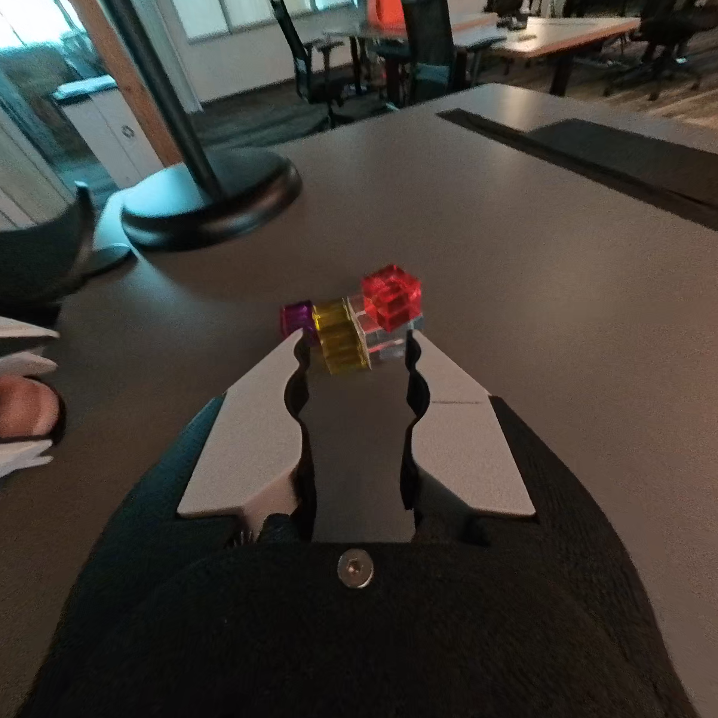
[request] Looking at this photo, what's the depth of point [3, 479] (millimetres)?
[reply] About 194mm.
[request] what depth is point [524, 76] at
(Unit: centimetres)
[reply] Looks like 366.9cm.
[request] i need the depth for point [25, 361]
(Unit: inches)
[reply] It's roughly 5.4in from the lens.
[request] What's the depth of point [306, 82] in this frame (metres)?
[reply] 2.672m from the camera.
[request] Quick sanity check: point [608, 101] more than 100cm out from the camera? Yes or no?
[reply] Yes.
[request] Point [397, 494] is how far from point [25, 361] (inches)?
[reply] I'd say 7.3in.
